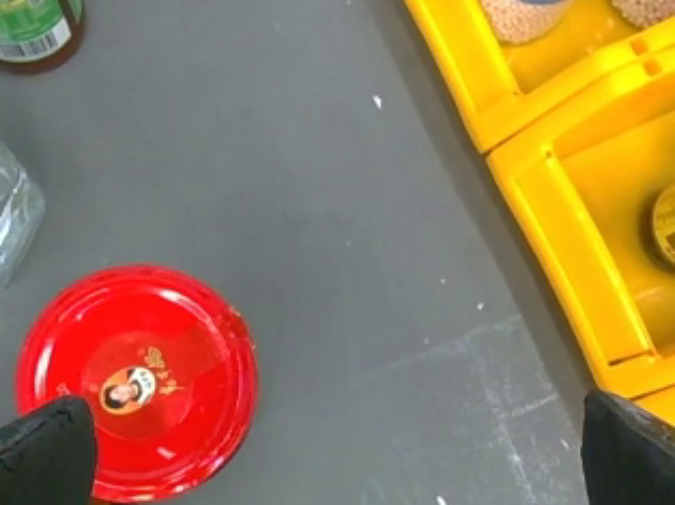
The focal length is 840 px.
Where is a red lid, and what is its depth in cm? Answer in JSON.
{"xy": [142, 342], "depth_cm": 23.1}
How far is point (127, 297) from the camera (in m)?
0.233
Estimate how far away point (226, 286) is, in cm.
37.2
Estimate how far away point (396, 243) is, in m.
0.383
